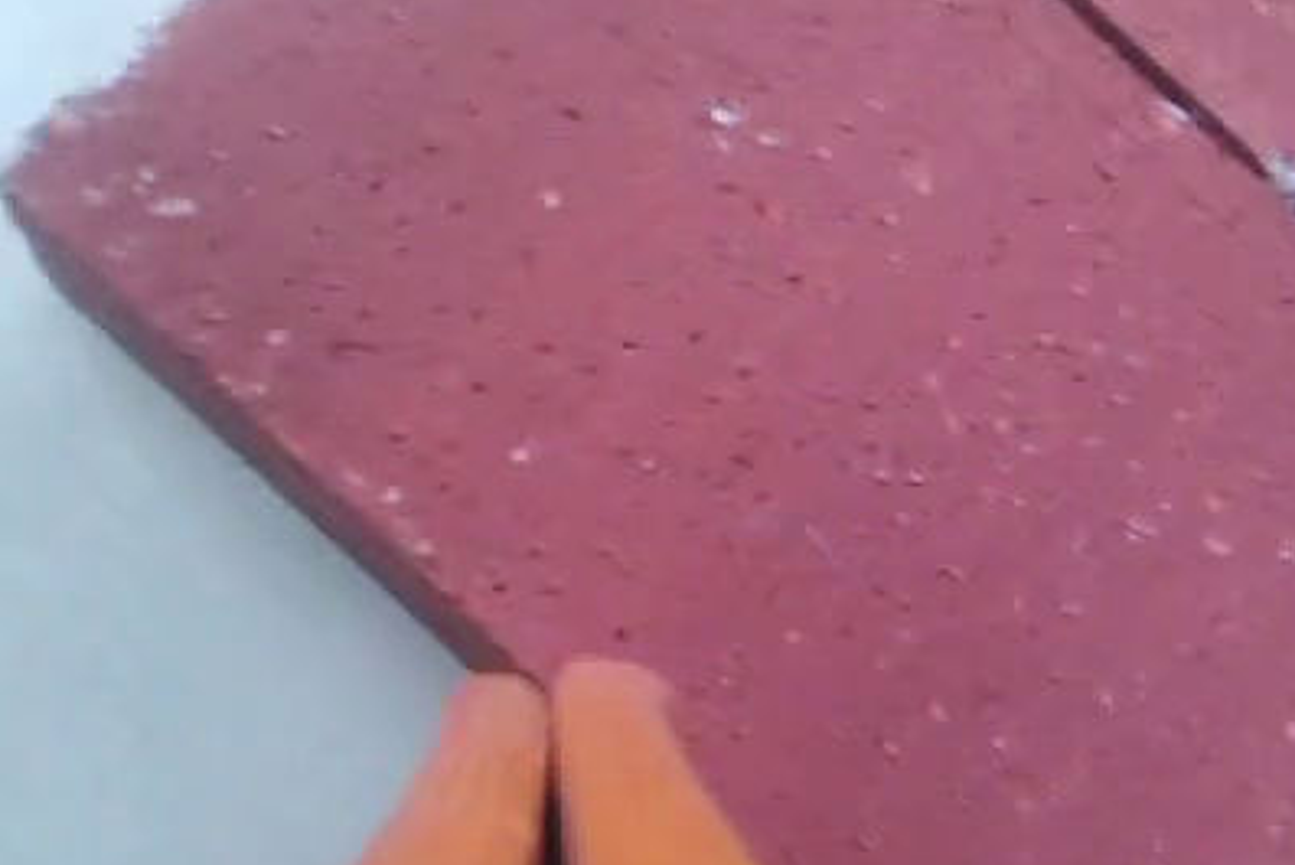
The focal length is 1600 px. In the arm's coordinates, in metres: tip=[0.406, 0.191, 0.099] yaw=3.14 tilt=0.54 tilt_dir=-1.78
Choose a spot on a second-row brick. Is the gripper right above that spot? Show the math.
Second-row brick: at (901, 403)
Spot straight below the gripper: (476, 737)
Offset right in the image: about 0.054 m
Offset up in the image: about 0.042 m
Image right, in the arm's axes = (cos(yaw), sin(yaw)) = (cos(3.14), sin(3.14)) = (-1.000, 0.002)
Image up, in the arm's axes = (-sin(yaw), cos(yaw)) = (-0.002, -1.000)
Move = offset right * image right + offset up * image up = 0.054 * (-1.000, 0.002) + 0.042 * (-0.002, -1.000) = (-0.054, -0.042) m
New position = tip + move = (0.406, 0.191) + (-0.054, -0.042) = (0.352, 0.149) m
Distance to move = sqrt((-0.054)^2 + (-0.042)^2) = 0.068 m
Lined up (within 0.02 m)? 0.068 >= 0.02, so no
